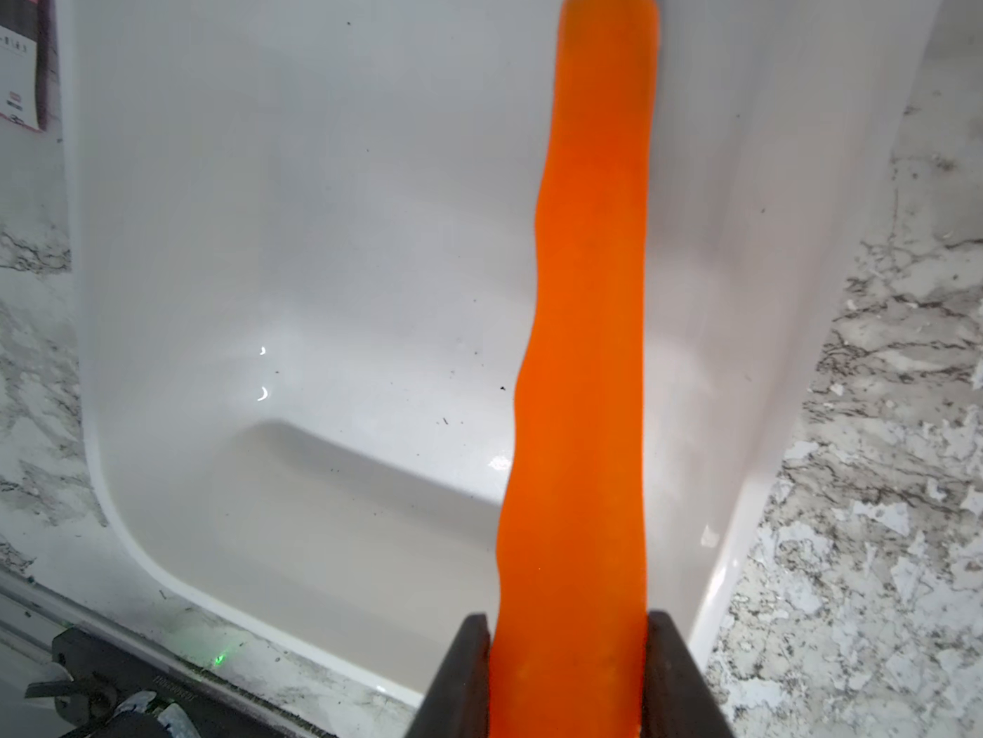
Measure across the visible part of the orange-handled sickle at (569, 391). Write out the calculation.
Real size ≈ 2.5 cm
Endpoints: (516, 389), (641, 396)
Size in pixels = √((641 - 516)² + (396 - 389)²) = 125 px
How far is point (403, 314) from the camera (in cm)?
21.4
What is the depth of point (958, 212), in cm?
16.5
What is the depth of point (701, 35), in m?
0.168
